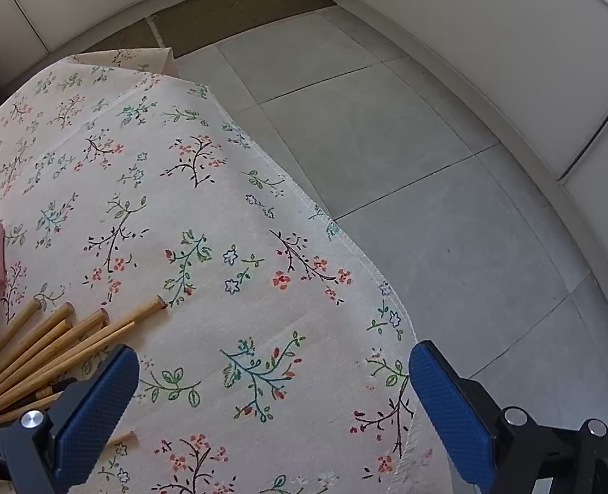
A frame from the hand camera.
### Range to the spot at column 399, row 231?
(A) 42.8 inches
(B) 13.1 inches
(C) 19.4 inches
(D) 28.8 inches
C

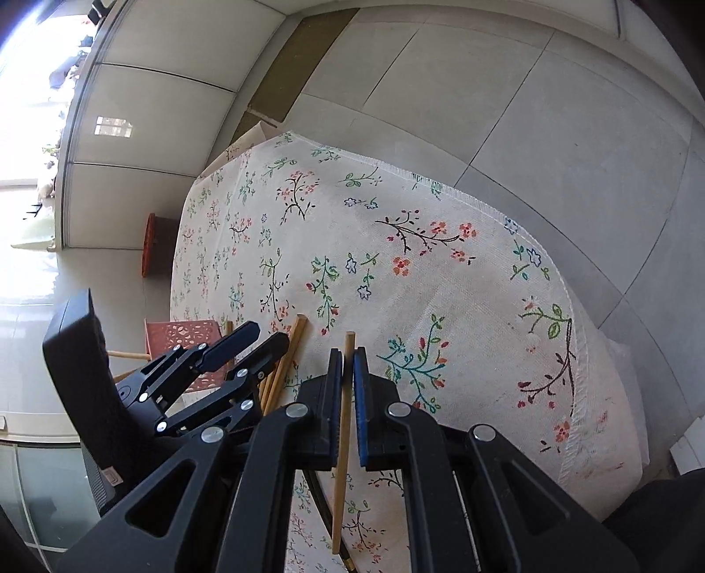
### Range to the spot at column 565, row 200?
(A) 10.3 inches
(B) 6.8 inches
A

